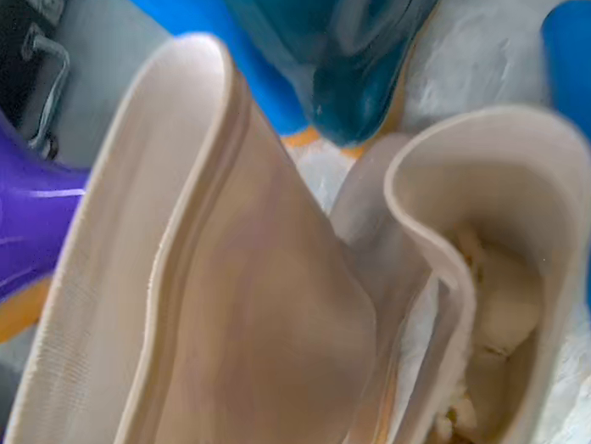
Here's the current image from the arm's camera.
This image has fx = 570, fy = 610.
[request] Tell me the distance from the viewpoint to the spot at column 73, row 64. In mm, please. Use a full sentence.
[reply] The range from the camera to the spot at column 73, row 64 is 606 millimeters.
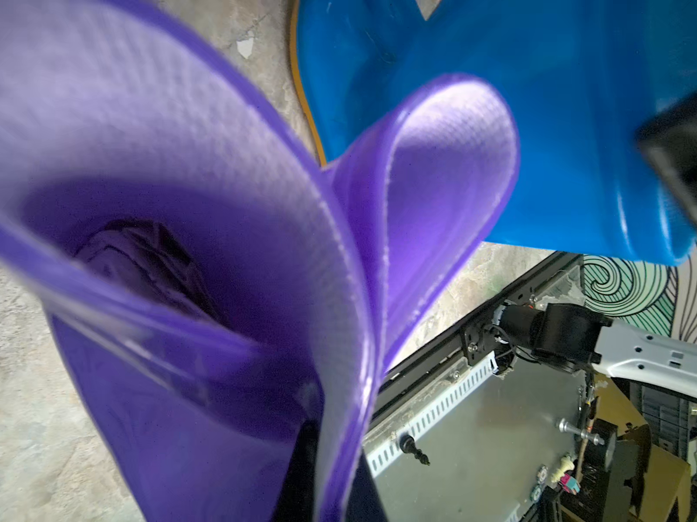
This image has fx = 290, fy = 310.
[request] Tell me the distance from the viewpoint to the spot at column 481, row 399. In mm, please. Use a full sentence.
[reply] The range from the camera to the spot at column 481, row 399 is 533 millimeters.
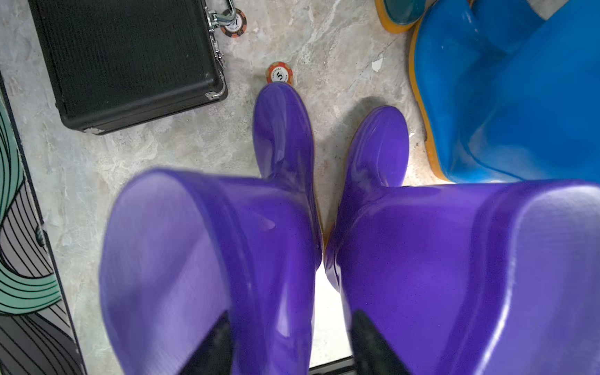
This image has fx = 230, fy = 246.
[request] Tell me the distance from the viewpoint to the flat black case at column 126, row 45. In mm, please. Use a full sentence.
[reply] The range from the camera to the flat black case at column 126, row 45 is 284 millimeters.
